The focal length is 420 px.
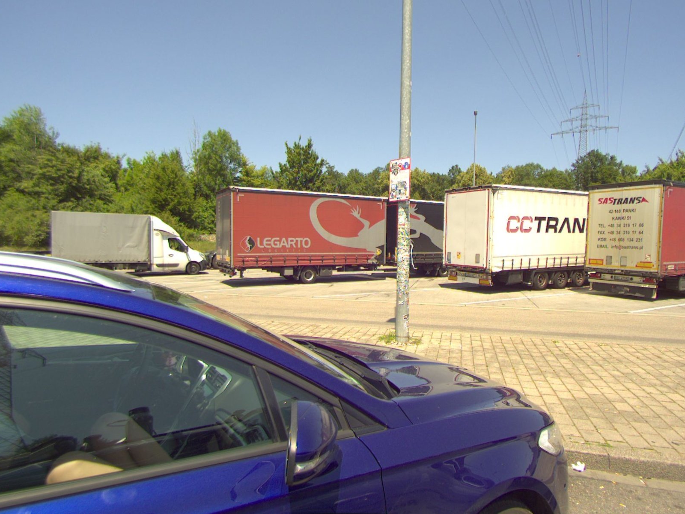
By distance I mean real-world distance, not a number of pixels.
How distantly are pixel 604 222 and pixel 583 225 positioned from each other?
2.29ft

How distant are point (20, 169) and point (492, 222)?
48.1 meters

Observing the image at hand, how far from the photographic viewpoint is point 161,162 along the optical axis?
37.4m

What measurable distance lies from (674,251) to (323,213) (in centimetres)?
1355

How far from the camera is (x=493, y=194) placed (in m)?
15.6

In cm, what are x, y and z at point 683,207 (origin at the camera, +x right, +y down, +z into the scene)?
(1222, -171, 1496)

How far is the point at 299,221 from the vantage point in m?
18.8

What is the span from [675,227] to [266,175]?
1467 inches

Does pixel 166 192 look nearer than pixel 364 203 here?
No

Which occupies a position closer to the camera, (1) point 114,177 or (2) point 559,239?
(2) point 559,239

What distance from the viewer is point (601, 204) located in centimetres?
1569

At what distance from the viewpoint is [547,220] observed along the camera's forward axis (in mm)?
17447

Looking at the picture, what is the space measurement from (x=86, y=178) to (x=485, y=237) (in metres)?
36.1

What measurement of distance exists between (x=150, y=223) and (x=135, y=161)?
26.2m

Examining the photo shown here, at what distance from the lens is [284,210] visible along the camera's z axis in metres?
18.5

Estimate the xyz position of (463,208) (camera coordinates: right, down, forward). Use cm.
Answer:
(483, -186, 1675)

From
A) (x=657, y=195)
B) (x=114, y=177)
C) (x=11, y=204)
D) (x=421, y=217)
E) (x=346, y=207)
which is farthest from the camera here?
(x=114, y=177)

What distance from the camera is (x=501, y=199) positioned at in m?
16.1

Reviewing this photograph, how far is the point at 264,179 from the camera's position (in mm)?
43594

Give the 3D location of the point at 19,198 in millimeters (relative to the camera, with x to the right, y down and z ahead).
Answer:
(-27142, -4734, 35844)

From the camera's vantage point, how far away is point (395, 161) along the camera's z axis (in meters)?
6.53

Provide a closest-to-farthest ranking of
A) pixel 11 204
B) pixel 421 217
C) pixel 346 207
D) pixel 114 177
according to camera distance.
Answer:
pixel 346 207
pixel 421 217
pixel 11 204
pixel 114 177

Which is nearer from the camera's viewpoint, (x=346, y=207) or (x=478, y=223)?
(x=478, y=223)
